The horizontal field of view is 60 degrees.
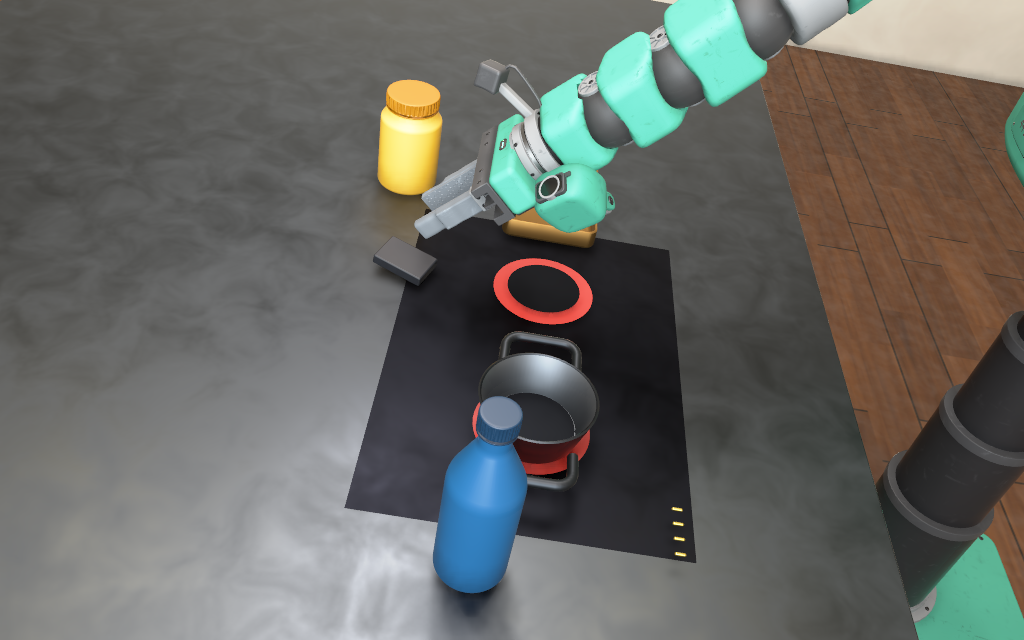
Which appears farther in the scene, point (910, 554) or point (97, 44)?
point (910, 554)

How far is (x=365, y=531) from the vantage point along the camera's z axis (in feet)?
2.34

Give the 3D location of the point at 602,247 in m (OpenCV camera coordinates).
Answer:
(0.107, -0.086, 1.047)

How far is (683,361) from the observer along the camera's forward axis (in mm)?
920

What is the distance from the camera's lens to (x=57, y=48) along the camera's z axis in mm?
1198

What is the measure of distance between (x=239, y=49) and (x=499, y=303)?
624mm

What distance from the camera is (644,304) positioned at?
0.98 m

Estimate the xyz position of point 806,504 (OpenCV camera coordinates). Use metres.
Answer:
(0.267, 0.168, 0.802)

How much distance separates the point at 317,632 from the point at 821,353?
607 millimetres

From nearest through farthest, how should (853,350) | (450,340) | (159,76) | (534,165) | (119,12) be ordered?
(534,165) → (450,340) → (159,76) → (119,12) → (853,350)

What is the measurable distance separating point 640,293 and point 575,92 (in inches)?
10.69

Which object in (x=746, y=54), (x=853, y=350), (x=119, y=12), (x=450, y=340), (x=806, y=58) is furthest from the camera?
(x=806, y=58)

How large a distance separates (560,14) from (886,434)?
127.7 centimetres

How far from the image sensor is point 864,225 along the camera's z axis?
2.79 metres

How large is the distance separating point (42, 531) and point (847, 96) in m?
3.44

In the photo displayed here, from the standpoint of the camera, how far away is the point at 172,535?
68.4cm

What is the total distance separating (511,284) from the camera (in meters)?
0.96

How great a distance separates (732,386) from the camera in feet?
2.96

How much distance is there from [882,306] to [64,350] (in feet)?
7.29

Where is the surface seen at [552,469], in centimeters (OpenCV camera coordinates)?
(3.6, 13.3, 78.4)

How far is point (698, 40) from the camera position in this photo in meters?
0.74

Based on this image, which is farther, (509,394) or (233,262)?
(233,262)

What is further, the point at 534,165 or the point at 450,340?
the point at 450,340
